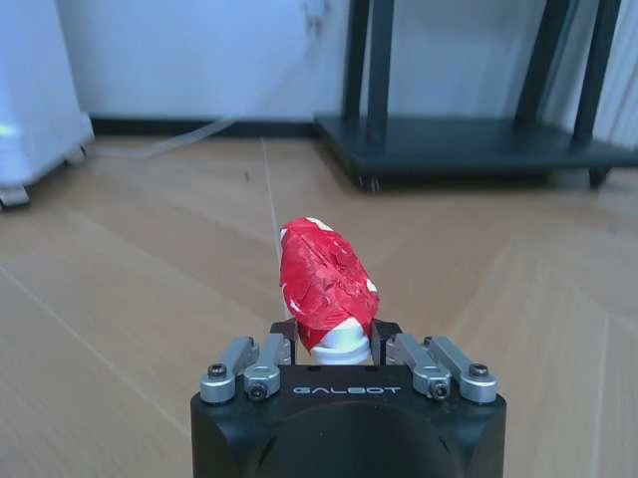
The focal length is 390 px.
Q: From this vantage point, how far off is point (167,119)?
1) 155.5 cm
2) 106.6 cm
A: 2) 106.6 cm
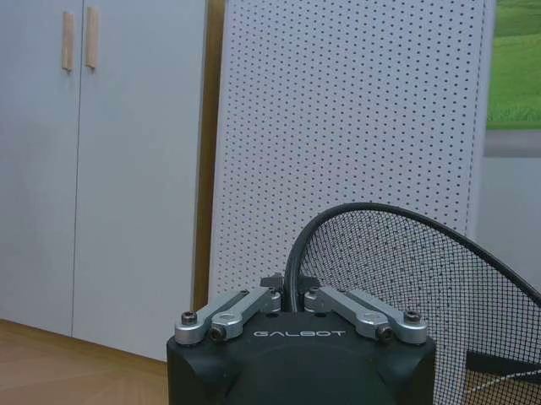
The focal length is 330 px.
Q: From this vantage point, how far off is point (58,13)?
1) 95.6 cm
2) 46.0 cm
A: 1) 95.6 cm
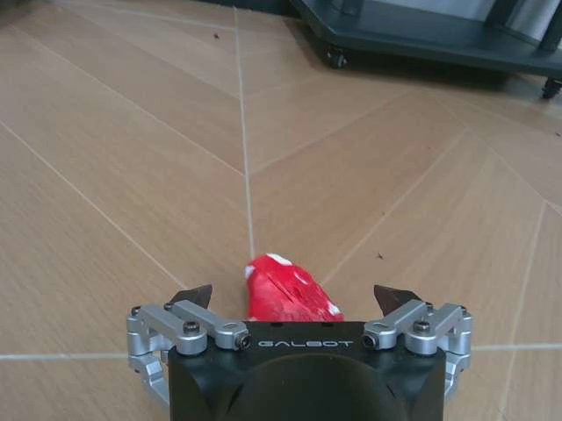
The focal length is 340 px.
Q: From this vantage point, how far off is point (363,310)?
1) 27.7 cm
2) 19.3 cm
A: 1) 27.7 cm
